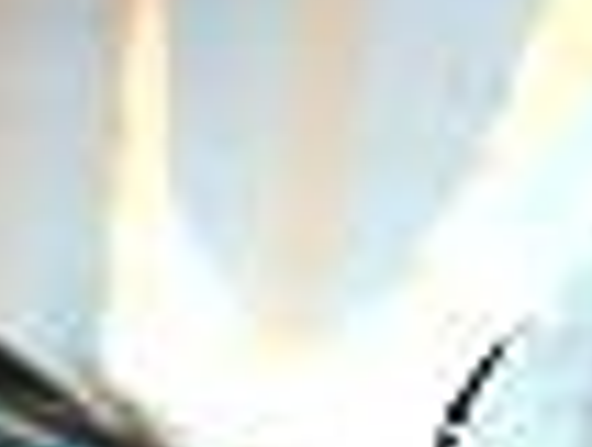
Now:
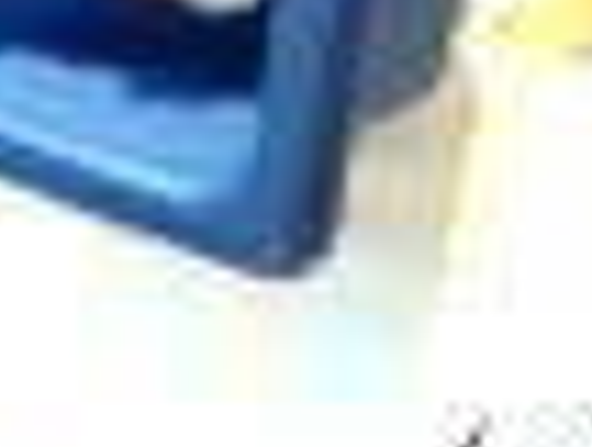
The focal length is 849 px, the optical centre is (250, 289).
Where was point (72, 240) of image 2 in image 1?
out of view
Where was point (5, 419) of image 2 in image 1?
out of view
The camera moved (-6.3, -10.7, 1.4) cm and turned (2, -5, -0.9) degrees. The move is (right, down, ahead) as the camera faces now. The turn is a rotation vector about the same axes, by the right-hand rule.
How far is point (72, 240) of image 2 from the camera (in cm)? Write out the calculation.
In image 1: out of view, so can't triangulate
Depth ≈ 31.7 cm
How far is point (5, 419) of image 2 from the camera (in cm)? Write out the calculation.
In image 1: out of view, so can't triangulate
Depth ≈ 38.3 cm
